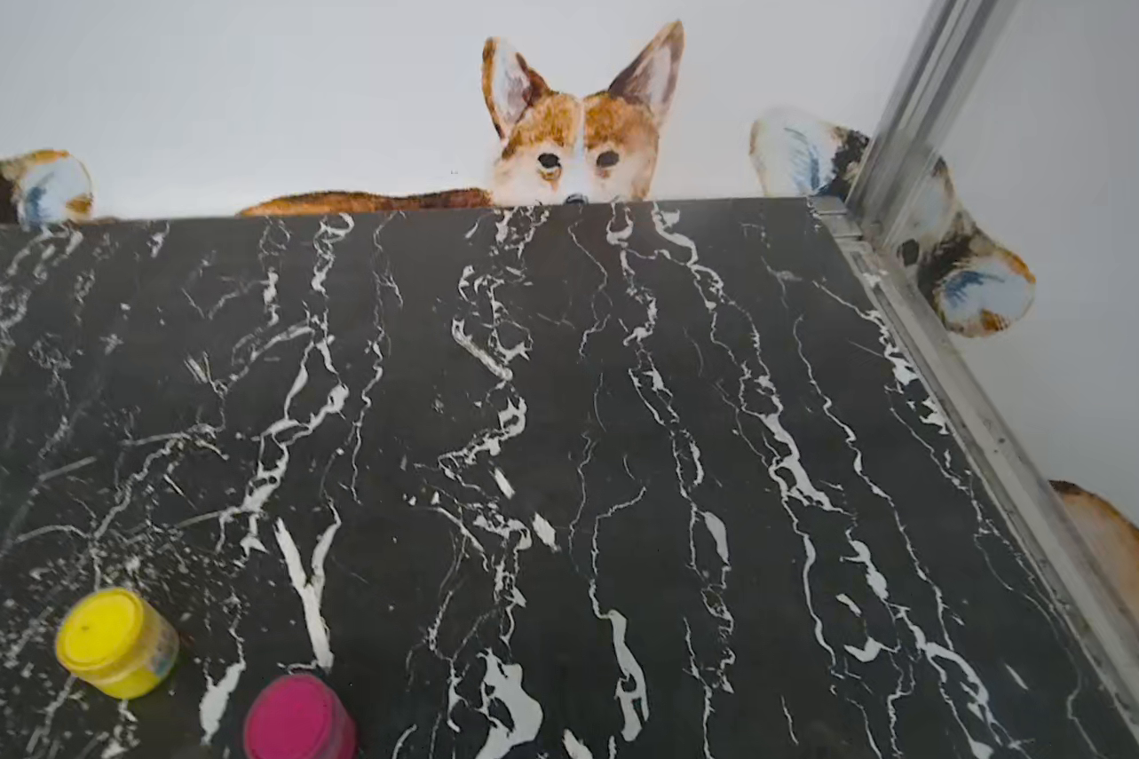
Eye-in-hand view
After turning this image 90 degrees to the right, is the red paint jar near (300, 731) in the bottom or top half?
Top.

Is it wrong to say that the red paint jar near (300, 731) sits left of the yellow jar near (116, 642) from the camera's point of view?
Yes.

